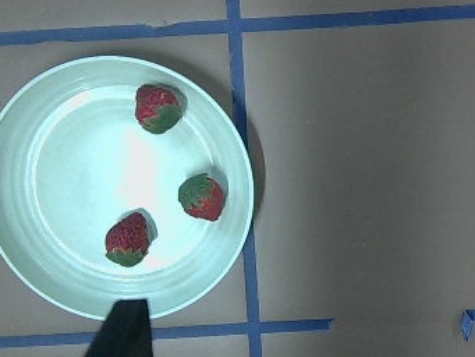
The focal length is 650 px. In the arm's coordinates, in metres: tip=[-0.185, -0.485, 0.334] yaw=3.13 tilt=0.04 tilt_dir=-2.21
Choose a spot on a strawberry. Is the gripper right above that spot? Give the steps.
Strawberry: pixel (201, 195)
Spot straight below the gripper: (312, 133)
Error right in the picture ≈ -0.080 m
Error up in the picture ≈ -0.038 m
Picture right, in the arm's axes = (cos(yaw), sin(yaw)) = (cos(3.13), sin(3.13)) = (-1.000, 0.012)
Picture up, in the arm's axes = (-sin(yaw), cos(yaw)) = (-0.012, -1.000)
Move = error right × picture right + error up × picture up = -0.080 × (-1.000, 0.012) + (-0.038) × (-0.012, -1.000) = (0.080, 0.037) m
Target = tip + move = (-0.185, -0.485) + (0.080, 0.037) = (-0.105, -0.448) m
Distance to move = √(0.080² + 0.037²) = 0.088 m
Lined up (within 0.02 m)? 0.088 ≥ 0.02, so no
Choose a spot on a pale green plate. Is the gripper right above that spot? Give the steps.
Pale green plate: pixel (71, 163)
Spot straight below the gripper: (312, 133)
Error right in the picture ≈ -0.178 m
Error up in the picture ≈ -0.017 m
Picture right, in the arm's axes = (cos(yaw), sin(yaw)) = (cos(3.13), sin(3.13)) = (-1.000, 0.012)
Picture up, in the arm's axes = (-sin(yaw), cos(yaw)) = (-0.012, -1.000)
Move = error right × picture right + error up × picture up = -0.178 × (-1.000, 0.012) + (-0.017) × (-0.012, -1.000) = (0.178, 0.015) m
Target = tip + move = (-0.185, -0.485) + (0.178, 0.015) = (-0.007, -0.470) m
Distance to move = √(0.178² + 0.015²) = 0.179 m
Lined up (within 0.02 m)? 0.179 ≥ 0.02, so no
